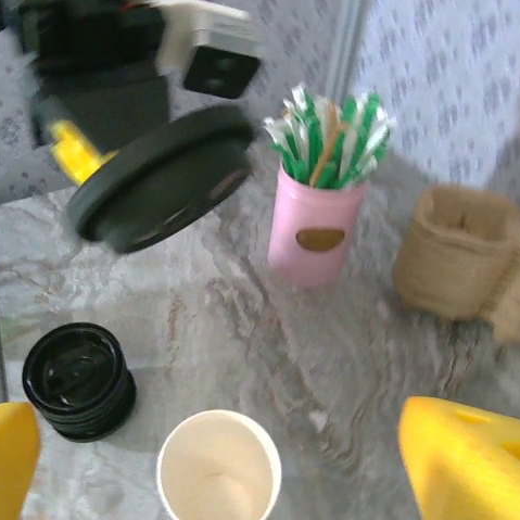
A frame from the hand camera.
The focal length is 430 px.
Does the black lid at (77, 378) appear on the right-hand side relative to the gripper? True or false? false
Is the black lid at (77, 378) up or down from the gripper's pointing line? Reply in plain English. In the tool frame, the vertical direction toward the black lid at (77, 378) is down.
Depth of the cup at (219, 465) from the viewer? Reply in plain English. From the viewpoint of this photo, the cup at (219, 465) is 38.7 centimetres away.
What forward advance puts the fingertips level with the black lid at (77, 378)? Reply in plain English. For the fingertips to be even with the black lid at (77, 378), the arm must advance 24.3 centimetres.
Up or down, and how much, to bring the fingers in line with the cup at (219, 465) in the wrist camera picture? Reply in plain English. In the eye-in-hand camera, the up/down gap between the gripper's aim and the cup at (219, 465) is 26.4 centimetres down.
